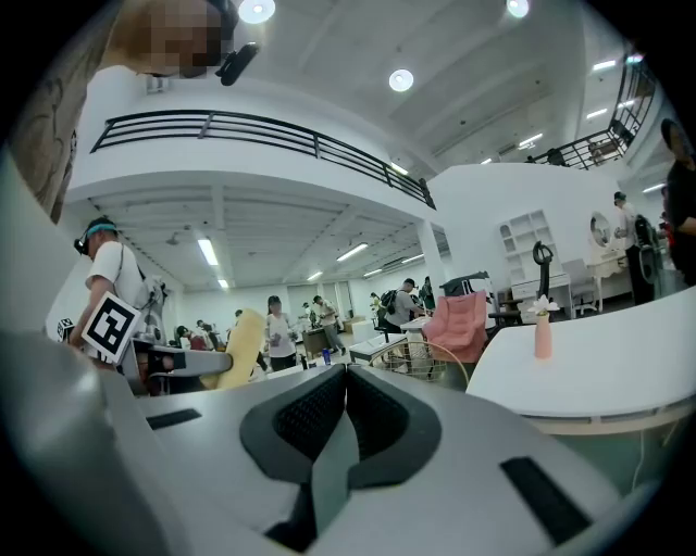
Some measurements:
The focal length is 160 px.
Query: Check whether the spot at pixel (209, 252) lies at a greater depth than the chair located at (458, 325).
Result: yep
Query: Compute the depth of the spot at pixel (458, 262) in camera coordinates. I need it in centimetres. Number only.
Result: 327.6
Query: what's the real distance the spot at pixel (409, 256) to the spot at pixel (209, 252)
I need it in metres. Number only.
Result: 5.572
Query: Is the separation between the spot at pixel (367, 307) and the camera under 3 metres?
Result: nope
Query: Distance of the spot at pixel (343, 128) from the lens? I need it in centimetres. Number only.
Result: 281.8
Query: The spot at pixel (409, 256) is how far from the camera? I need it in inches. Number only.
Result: 219.2
